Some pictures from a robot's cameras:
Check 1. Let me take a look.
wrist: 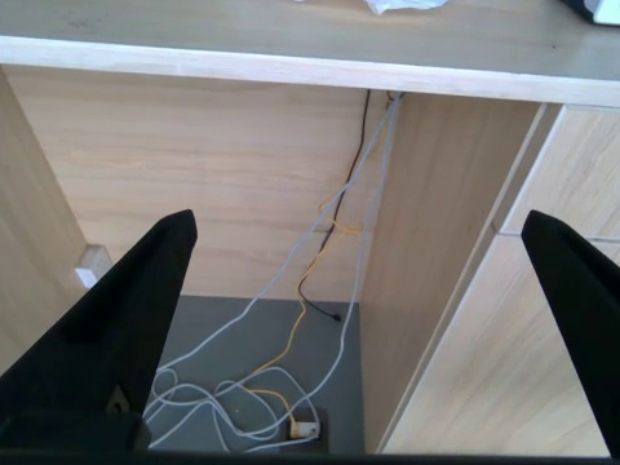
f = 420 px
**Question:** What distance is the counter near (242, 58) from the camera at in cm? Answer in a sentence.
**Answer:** The depth of the counter near (242, 58) is 26.9 cm.

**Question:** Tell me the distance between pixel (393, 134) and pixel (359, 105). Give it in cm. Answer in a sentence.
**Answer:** From pixel (393, 134) to pixel (359, 105) it is 8.9 cm.

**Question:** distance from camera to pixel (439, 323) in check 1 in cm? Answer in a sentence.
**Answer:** The estimated depth of pixel (439, 323) in check 1 from the camera is 49.9 cm.

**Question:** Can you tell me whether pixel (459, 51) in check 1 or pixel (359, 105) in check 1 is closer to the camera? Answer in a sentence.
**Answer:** Of pixel (459, 51) in check 1 and pixel (359, 105) in check 1, the one in front from the camera's view is pixel (459, 51) in check 1.

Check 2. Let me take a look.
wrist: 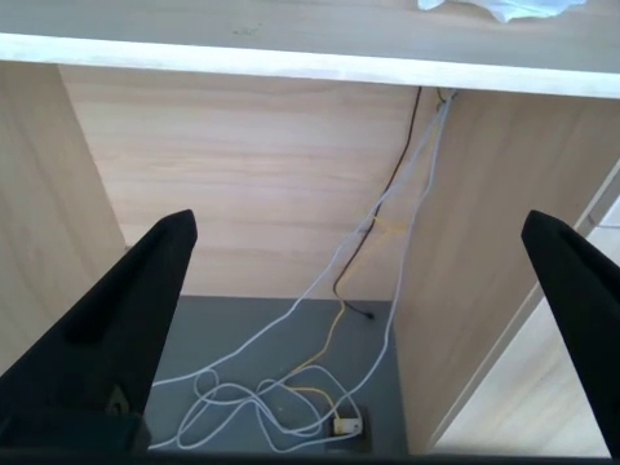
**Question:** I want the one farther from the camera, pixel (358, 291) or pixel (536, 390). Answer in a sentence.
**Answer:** Of pixel (358, 291) and pixel (536, 390), the one farther from the camera is pixel (358, 291).

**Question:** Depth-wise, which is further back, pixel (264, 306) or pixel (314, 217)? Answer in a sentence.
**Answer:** As for pixel (264, 306) and pixel (314, 217), the farther away is pixel (264, 306).

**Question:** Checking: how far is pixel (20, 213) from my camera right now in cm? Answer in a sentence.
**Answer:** The distance between the lens and pixel (20, 213) is 76.3 cm.

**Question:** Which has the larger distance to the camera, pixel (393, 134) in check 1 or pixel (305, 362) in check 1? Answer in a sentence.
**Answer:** Out of pixel (393, 134) in check 1 and pixel (305, 362) in check 1, the one further from the camera is pixel (305, 362) in check 1.

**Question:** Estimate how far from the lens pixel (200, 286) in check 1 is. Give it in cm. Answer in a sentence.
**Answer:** Measured from the camera, pixel (200, 286) in check 1 is 129.7 cm away.

